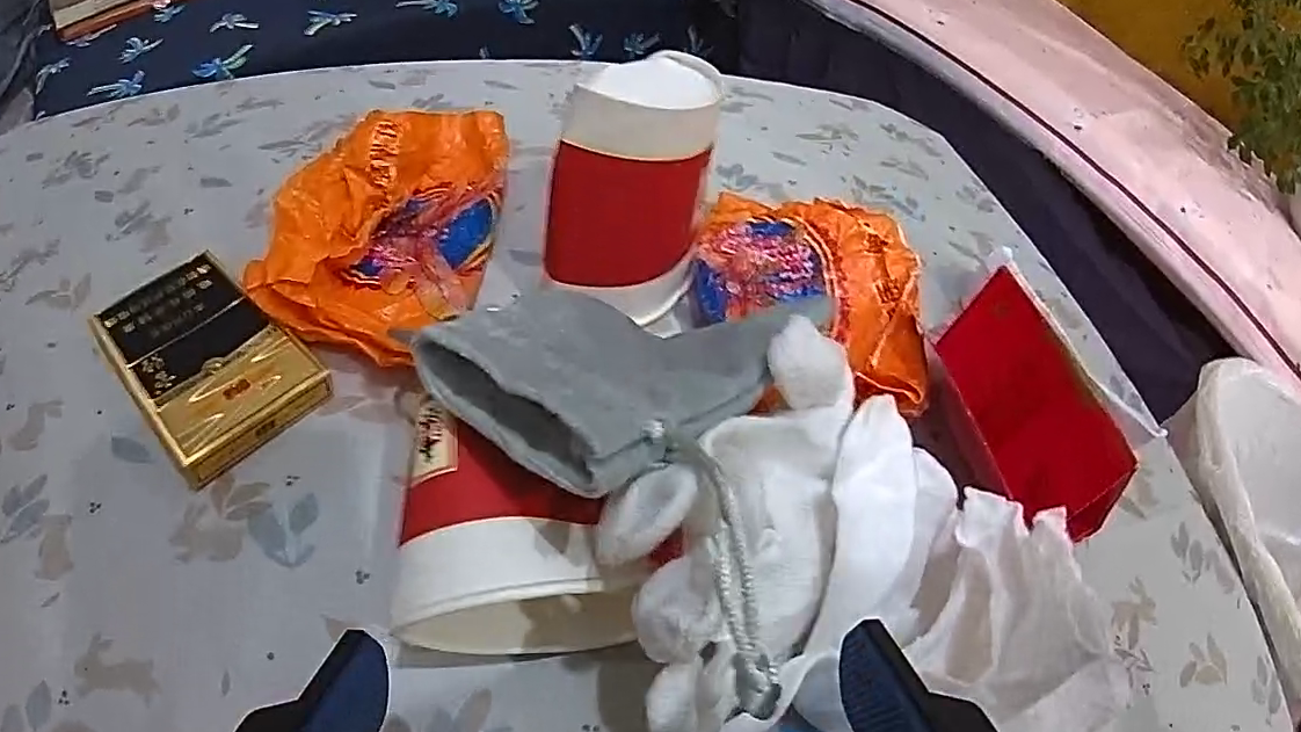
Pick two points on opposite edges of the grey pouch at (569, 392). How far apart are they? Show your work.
Physical size ≈ 7.6 cm
Edge pixels: (425, 388), (758, 398)
Apparent size = √((758 − 425)² + (398 − 388)²) = 333 px
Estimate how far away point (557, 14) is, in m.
0.574
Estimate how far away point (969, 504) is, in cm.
16.7
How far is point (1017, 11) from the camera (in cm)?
69.3
